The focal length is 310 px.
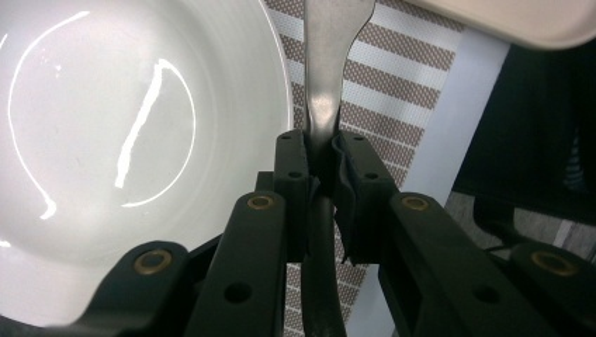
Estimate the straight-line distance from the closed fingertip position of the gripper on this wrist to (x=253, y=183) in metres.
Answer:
0.051

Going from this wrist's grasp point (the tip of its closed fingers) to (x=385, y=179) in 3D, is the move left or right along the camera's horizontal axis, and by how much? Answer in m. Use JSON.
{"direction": "right", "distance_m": 0.019}

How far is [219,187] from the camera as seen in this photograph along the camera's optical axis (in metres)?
0.160

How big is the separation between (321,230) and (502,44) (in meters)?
0.157

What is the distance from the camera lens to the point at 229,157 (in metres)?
0.158

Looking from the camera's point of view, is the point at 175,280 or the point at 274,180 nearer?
the point at 175,280

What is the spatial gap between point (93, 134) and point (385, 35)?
17.3 cm

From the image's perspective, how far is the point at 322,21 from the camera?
9.9 cm

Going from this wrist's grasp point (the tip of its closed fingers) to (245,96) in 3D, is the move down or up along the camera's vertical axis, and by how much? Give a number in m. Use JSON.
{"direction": "up", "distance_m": 0.030}

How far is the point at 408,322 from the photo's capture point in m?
0.067

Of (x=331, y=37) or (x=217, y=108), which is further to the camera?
(x=217, y=108)

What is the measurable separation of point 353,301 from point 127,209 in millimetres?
141

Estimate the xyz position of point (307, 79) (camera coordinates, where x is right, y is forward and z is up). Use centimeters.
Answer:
(0.3, 10.4, 3.1)

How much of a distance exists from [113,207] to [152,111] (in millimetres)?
57

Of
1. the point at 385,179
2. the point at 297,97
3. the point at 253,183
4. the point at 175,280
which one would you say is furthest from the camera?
the point at 297,97

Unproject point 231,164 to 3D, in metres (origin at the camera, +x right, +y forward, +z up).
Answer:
(-0.034, 0.157, 0.002)

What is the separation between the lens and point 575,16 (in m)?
0.164

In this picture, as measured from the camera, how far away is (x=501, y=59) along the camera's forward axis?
17.0 centimetres

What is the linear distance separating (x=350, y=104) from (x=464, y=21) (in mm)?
73

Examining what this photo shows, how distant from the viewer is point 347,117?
0.173 metres

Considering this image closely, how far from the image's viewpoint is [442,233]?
0.065 metres

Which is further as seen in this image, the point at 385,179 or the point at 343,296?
the point at 343,296

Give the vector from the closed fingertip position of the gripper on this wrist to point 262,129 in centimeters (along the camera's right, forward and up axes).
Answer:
(-2.2, 3.9, 1.4)

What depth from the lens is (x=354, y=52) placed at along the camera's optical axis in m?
0.171

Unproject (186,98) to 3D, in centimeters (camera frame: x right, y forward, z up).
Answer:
(-6.2, 16.8, 3.9)

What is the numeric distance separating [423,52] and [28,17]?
21.1 centimetres

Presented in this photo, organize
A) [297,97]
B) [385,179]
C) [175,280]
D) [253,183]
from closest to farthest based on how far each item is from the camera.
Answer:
1. [175,280]
2. [385,179]
3. [253,183]
4. [297,97]
